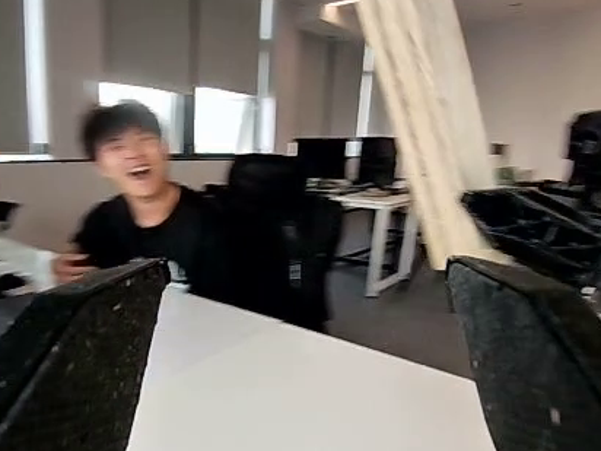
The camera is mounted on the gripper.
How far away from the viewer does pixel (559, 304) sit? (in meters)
0.07 m
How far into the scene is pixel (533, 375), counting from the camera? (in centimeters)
7 cm
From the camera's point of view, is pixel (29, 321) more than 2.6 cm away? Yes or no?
yes
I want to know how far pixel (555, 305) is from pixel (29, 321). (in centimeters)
8 cm
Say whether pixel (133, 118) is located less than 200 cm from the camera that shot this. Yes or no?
yes
